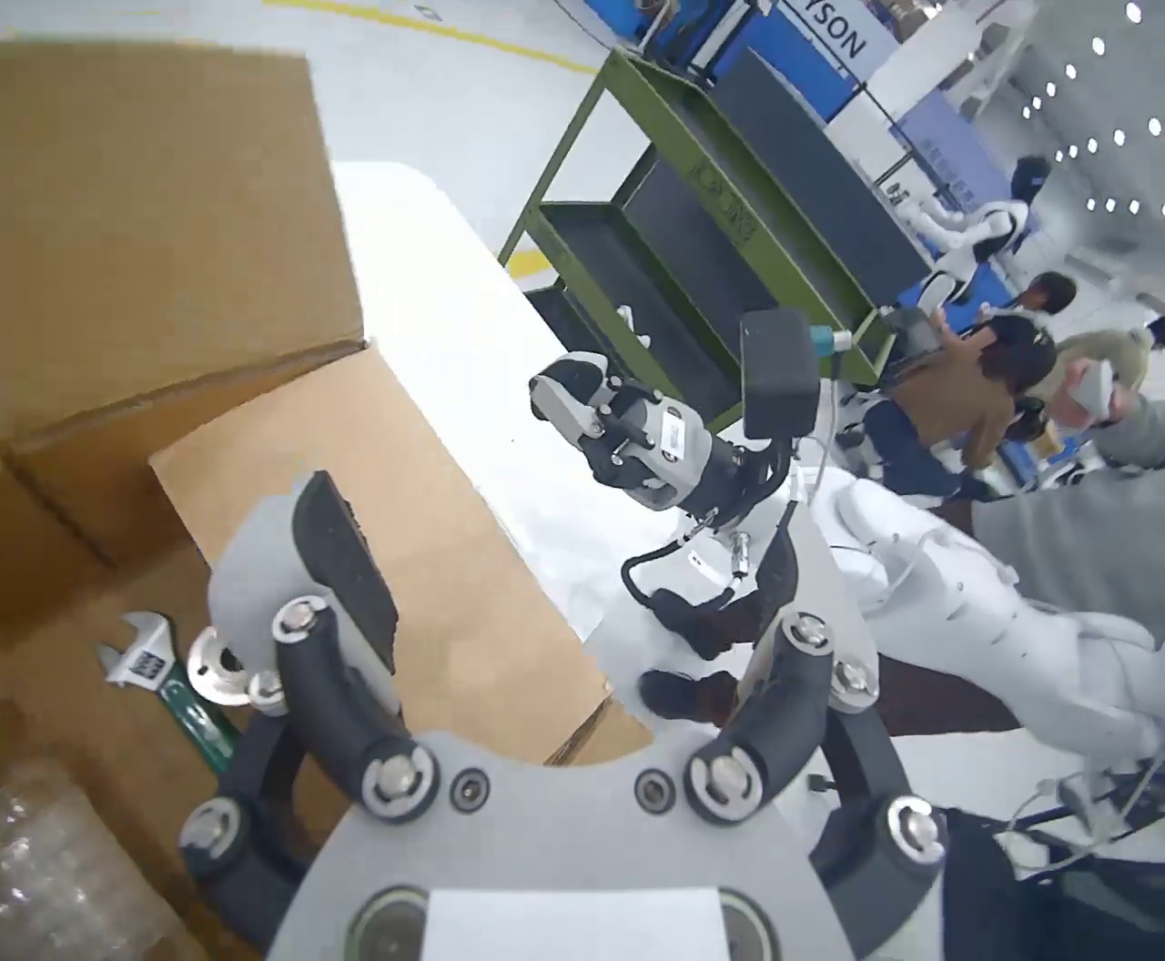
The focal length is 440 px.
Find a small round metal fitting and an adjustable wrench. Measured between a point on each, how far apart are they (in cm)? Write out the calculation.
Small round metal fitting: pixel (212, 667), depth ≈ 25.6 cm
Adjustable wrench: pixel (155, 674), depth ≈ 24.2 cm
Offset across the image ≈ 2.7 cm
Depth offset = 25.6 − 24.2 = 1.4 cm
Distance = √(offset across the image² + depth offset²) = √(2.7² + 1.4²) = 3.0 cm
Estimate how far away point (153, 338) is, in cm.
16.6
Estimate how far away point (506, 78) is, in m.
2.216
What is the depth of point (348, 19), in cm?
172.1
